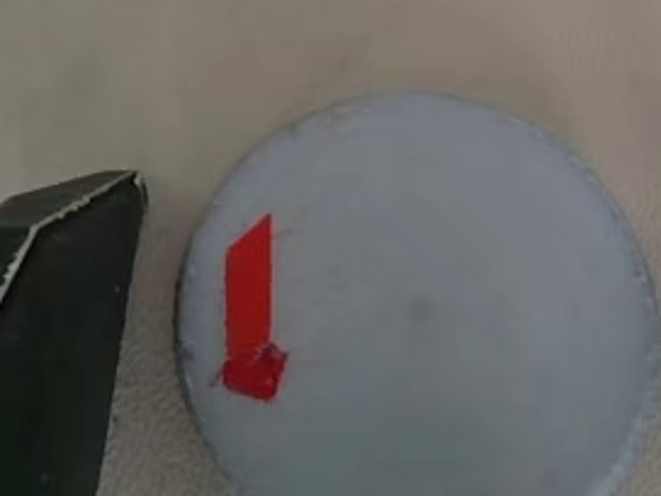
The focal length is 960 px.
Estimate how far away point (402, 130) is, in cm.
9.1
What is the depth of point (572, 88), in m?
0.12
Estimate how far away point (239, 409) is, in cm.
9.0
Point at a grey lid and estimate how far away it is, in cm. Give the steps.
Location: (421, 329)
Edge pixels: (176, 335), (659, 335)
Size in pixels = 659 - 176 = 483 px
Actual size ≈ 4.8 cm
Distance = focal length × actual size / size in pixels = 960 × 4.8 / 483 = 9.5 cm
